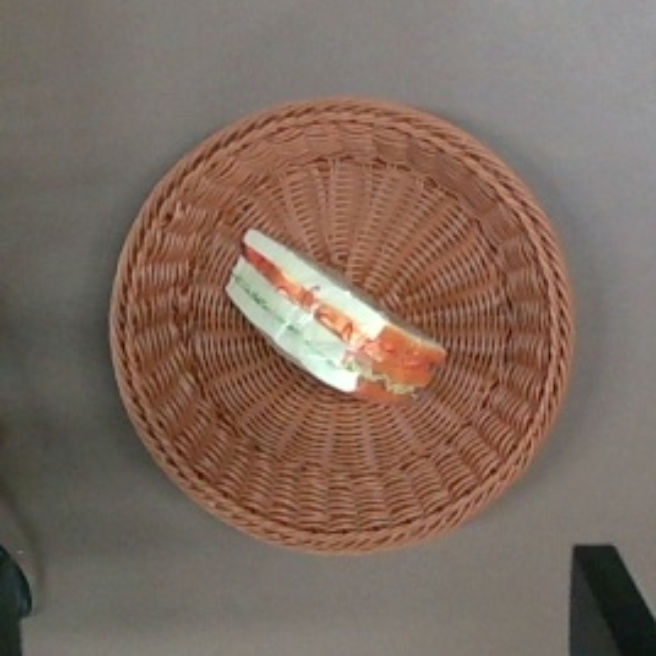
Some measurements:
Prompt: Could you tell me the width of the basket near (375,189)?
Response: 11.5 inches.

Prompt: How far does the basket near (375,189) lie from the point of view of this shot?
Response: 24.8 inches.

